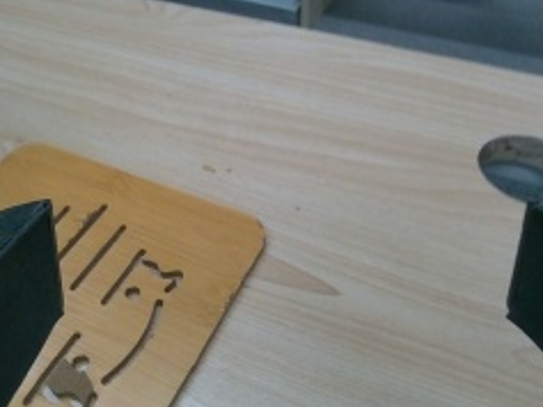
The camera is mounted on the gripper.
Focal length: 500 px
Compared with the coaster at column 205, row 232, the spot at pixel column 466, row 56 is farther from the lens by 47.1 in.
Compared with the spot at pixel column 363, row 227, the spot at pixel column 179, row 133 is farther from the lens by 1.7 in.
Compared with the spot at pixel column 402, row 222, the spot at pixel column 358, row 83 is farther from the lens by 2.8 in.
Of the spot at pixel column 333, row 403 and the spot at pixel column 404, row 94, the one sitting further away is the spot at pixel column 404, row 94.
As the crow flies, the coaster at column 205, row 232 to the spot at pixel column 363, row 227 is 2.7 in.
